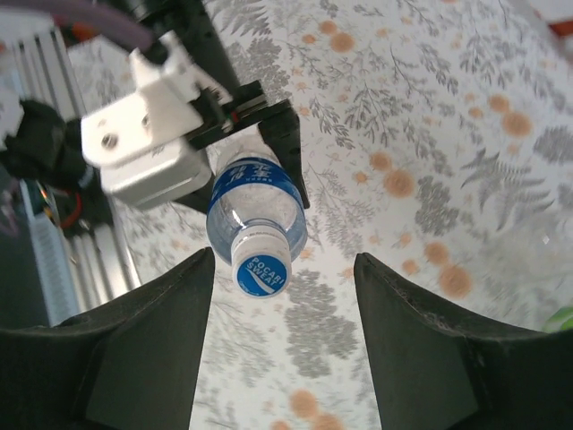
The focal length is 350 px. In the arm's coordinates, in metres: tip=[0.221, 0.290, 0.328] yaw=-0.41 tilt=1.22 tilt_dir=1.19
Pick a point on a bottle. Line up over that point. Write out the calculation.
Bottle: at (255, 214)
Spot straight below the gripper: (288, 269)
Gap right in the picture ~ -0.020 m
Gap up in the picture ~ 0.033 m
Picture right, in the arm's axes = (cos(yaw), sin(yaw)) = (cos(-0.41), sin(-0.41)) = (0.917, -0.399)
Picture up, in the arm's axes = (-sin(yaw), cos(yaw)) = (0.399, 0.917)
Move = gap right * picture right + gap up * picture up = -0.020 * (0.917, -0.399) + 0.033 * (0.399, 0.917) = (-0.005, 0.038) m
New position = tip + move = (0.221, 0.290) + (-0.005, 0.038) = (0.216, 0.328) m
Length of the move = sqrt((-0.005)**2 + 0.038**2) = 0.038 m
Lined up before moving (within 0.02 m)? 0.038 >= 0.02, so no
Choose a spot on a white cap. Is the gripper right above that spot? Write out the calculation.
White cap: at (260, 248)
Spot straight below the gripper: (288, 269)
Gap right in the picture ~ -0.013 m
Gap up in the picture ~ 0.009 m
Picture right, in the arm's axes = (cos(yaw), sin(yaw)) = (cos(-0.41), sin(-0.41)) = (0.917, -0.399)
Picture up, in the arm's axes = (-sin(yaw), cos(yaw)) = (0.399, 0.917)
Move = gap right * picture right + gap up * picture up = -0.013 * (0.917, -0.399) + 0.009 * (0.399, 0.917) = (-0.008, 0.013) m
New position = tip + move = (0.221, 0.290) + (-0.008, 0.013) = (0.213, 0.303) m
Length of the move = sqrt((-0.008)**2 + 0.013**2) = 0.015 m
Lined up (within 0.02 m)? 0.015 < 0.02, so yes
